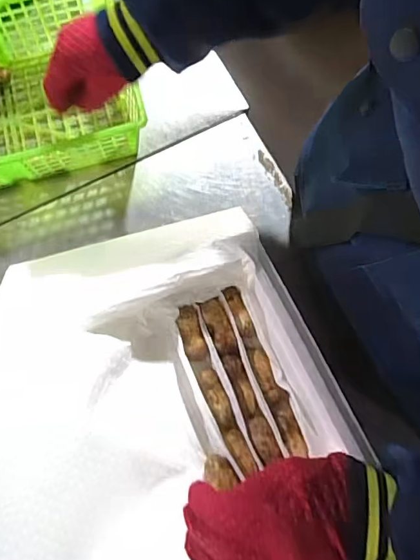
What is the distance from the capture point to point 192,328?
441mm

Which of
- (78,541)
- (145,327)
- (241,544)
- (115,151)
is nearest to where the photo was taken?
(241,544)

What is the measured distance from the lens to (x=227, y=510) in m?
0.342

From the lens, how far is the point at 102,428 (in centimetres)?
39.4

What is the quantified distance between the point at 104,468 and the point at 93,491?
0.69 inches

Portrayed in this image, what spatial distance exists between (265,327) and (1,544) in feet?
0.895

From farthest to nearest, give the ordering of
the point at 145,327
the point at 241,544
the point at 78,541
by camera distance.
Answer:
1. the point at 145,327
2. the point at 78,541
3. the point at 241,544

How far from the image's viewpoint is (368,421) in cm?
52.8

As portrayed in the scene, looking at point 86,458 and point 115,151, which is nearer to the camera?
point 86,458

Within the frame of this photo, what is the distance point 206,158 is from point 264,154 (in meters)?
0.076

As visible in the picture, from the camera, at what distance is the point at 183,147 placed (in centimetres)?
56.7

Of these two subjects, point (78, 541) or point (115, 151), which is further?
point (115, 151)

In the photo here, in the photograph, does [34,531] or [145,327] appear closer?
[34,531]

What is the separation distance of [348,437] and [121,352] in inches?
7.70

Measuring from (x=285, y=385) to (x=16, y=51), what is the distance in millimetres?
528

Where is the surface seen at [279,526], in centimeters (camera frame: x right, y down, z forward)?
(4.0, 15.1, 32.6)

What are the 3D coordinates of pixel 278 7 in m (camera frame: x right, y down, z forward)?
(0.055, -0.228, 0.343)

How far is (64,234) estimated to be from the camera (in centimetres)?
53.3

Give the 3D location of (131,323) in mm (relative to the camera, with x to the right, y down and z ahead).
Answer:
(-78, 34, 426)

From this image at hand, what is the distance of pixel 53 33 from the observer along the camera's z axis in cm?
53.0

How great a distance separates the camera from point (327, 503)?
33.9 centimetres

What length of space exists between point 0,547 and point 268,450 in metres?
0.227

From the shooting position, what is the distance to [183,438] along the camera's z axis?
0.442 meters
